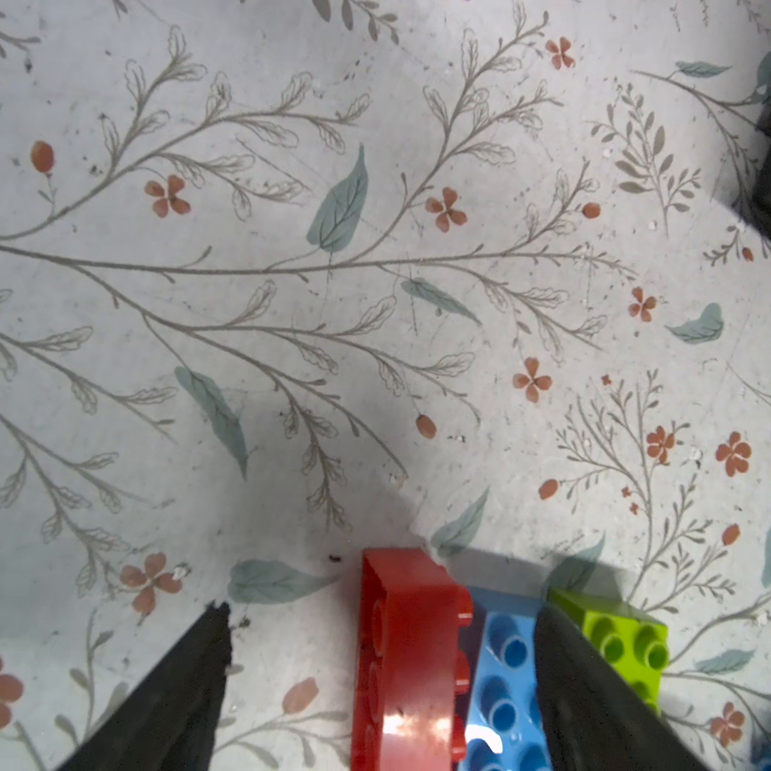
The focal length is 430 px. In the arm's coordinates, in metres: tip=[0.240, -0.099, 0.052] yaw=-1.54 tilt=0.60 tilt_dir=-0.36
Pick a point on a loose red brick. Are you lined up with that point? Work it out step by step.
Loose red brick: pixel (410, 669)
Going straight down, the gripper lands at: (359, 594)
Gap right in the image: about 0.011 m
Gap up in the image: about -0.013 m
Image right, in the arm's axes = (cos(yaw), sin(yaw)) = (cos(-1.54), sin(-1.54)) = (0.031, -1.000)
Image up, in the arm's axes = (-sin(yaw), cos(yaw)) = (1.000, 0.031)
Move = gap right * image right + gap up * image up = 0.011 * (0.031, -1.000) + (-0.013) * (1.000, 0.031) = (-0.013, -0.011) m
Target = tip + move = (0.240, -0.099) + (-0.013, -0.011) = (0.227, -0.110) m
Distance to move = sqrt((-0.013)^2 + (-0.011)^2) = 0.017 m
Lined up (within 0.02 m)? 0.017 < 0.02, so yes
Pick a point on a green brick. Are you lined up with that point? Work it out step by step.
Green brick: pixel (629, 641)
Going straight down, the gripper lands at: (359, 594)
Gap right in the image: about 0.085 m
Gap up in the image: about -0.022 m
Image right, in the arm's axes = (cos(yaw), sin(yaw)) = (cos(-1.54), sin(-1.54)) = (0.031, -1.000)
Image up, in the arm's axes = (-sin(yaw), cos(yaw)) = (1.000, 0.031)
Move = gap right * image right + gap up * image up = 0.085 * (0.031, -1.000) + (-0.022) * (1.000, 0.031) = (-0.019, -0.086) m
Target = tip + move = (0.240, -0.099) + (-0.019, -0.086) = (0.221, -0.185) m
Distance to move = sqrt((-0.019)^2 + (-0.086)^2) = 0.088 m
Lined up (within 0.02 m)? 0.088 >= 0.02, so no
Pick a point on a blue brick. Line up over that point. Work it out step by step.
Blue brick: pixel (503, 674)
Going straight down, the gripper lands at: (359, 594)
Gap right in the image: about 0.042 m
Gap up in the image: about -0.024 m
Image right, in the arm's axes = (cos(yaw), sin(yaw)) = (cos(-1.54), sin(-1.54)) = (0.031, -1.000)
Image up, in the arm's axes = (-sin(yaw), cos(yaw)) = (1.000, 0.031)
Move = gap right * image right + gap up * image up = 0.042 * (0.031, -1.000) + (-0.024) * (1.000, 0.031) = (-0.023, -0.043) m
Target = tip + move = (0.240, -0.099) + (-0.023, -0.043) = (0.217, -0.142) m
Distance to move = sqrt((-0.023)^2 + (-0.043)^2) = 0.049 m
Lined up before moving (within 0.02 m)? 0.049 >= 0.02, so no
